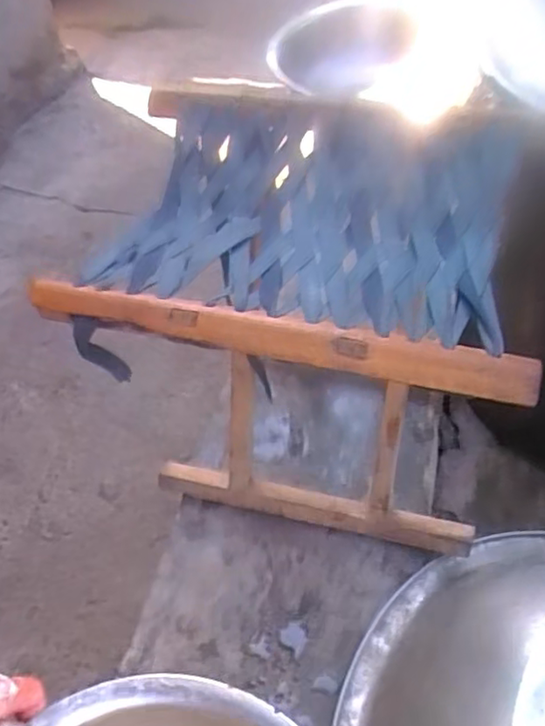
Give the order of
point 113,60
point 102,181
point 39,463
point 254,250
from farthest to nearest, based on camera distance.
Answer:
1. point 113,60
2. point 102,181
3. point 39,463
4. point 254,250

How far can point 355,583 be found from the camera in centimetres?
60.4

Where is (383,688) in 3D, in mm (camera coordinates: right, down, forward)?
(92, 269, 513)

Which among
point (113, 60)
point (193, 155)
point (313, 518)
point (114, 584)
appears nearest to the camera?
point (193, 155)

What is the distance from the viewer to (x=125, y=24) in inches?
86.95

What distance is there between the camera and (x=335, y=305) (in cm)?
40.1

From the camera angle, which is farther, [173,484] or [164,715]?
[173,484]

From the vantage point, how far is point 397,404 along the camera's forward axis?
1.809ft

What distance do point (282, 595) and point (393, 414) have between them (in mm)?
206

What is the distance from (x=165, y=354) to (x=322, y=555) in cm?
56.6

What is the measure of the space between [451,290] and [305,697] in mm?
379

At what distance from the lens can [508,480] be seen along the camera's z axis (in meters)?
0.81

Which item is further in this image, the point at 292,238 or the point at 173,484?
the point at 173,484

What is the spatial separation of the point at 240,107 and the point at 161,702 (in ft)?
1.51

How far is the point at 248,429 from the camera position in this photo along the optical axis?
0.62 meters

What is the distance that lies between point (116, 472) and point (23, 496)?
0.15 m

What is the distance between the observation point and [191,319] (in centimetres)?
39.6

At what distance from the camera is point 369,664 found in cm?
54.2

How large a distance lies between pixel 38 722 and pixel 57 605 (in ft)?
1.54

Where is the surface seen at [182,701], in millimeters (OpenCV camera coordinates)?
(-66, 251, 458)

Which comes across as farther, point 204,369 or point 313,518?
point 204,369

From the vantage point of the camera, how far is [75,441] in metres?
1.07

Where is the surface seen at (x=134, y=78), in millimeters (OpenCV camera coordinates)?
(-365, -749, 1711)
